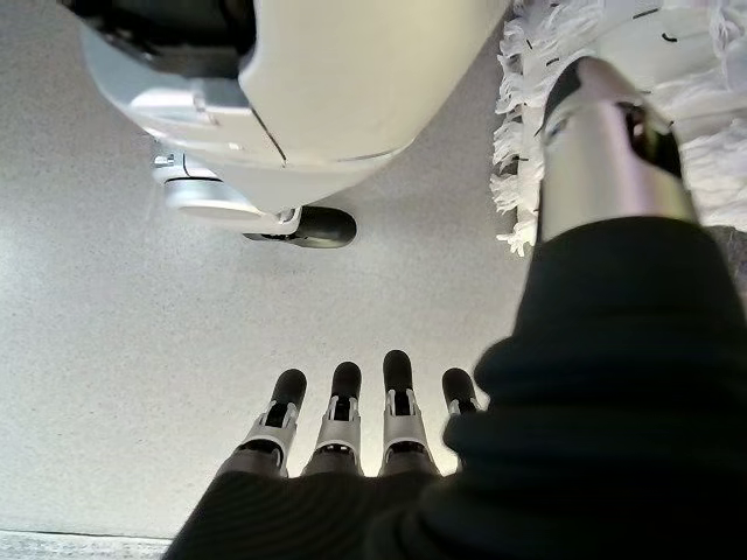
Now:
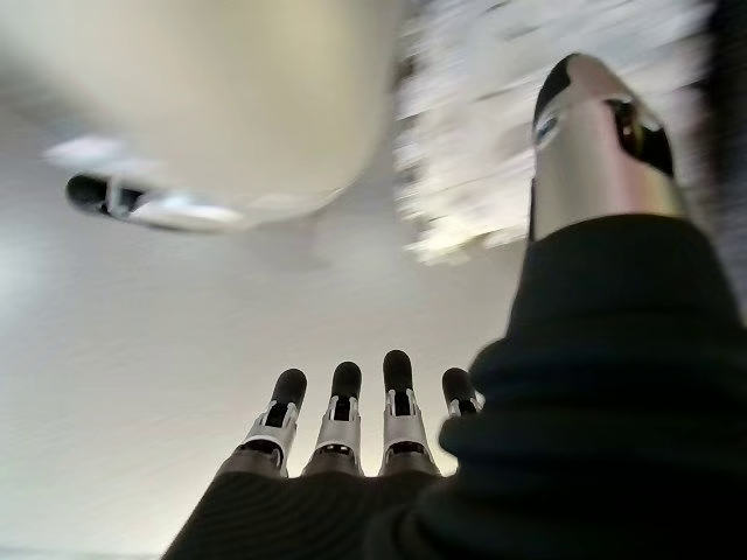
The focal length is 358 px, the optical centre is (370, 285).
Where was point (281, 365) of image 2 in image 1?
[369, 347]
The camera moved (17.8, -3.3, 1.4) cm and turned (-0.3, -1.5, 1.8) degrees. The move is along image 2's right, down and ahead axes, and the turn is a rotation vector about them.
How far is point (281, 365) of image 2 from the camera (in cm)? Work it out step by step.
Match in image 1: (369, 347)
Lens distortion: small
With the camera's turn undone = (369, 347) rotated by (0.3, 1.5, -1.8) degrees = (380, 345)
Disparity in x = 380 - 281 = 99 px
Pixels from centre = 380 - 370 = 10 px
Depth = (focal length * move right - pixels from centre * move ahead) / disparity = (358 * 17.8 - 10 * 1.4) / 99 = (6372.4 - 14) / 99 = 6358.4 / 99 = 64.2 cm
